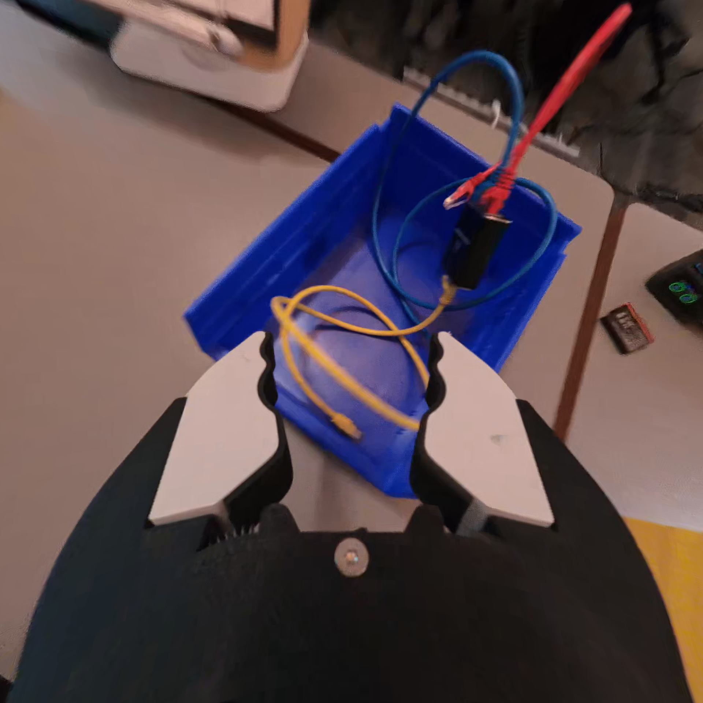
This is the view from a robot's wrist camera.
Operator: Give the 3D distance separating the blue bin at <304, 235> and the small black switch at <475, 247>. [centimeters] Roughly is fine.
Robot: 15 cm
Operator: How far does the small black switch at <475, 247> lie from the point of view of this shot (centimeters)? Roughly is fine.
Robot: 23 cm
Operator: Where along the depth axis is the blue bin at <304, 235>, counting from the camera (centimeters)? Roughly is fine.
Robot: 28 cm
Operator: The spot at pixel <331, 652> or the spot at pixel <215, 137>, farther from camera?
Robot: the spot at pixel <215, 137>
